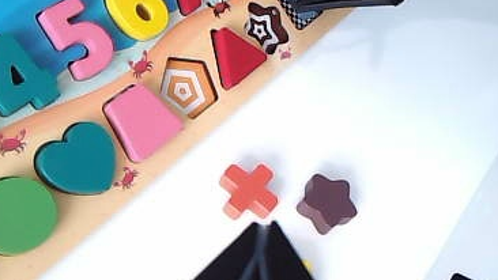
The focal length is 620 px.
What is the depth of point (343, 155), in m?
0.45
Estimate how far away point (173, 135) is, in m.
0.37
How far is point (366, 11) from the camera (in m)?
0.53
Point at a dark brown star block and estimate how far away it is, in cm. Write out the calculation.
Location: (327, 203)
Endpoints: (307, 181), (348, 222)
Size in the image = sqrt((348 - 307)^2 + (222 - 181)^2) = 58 px
Actual size ≈ 3.8 cm
Distance = focal length * actual size / size in the image = 620 * 3.8 / 58 = 40.6 cm
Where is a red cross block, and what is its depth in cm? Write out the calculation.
Location: (248, 190)
Endpoints: (226, 192), (273, 190)
Size in the image = sqrt((273 - 226)^2 + (192 - 190)^2) = 47 px
Actual size ≈ 3.0 cm
Distance = focal length * actual size / size in the image = 620 * 3.0 / 47 = 39.6 cm
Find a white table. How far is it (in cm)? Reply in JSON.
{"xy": [422, 124], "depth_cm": 50.0}
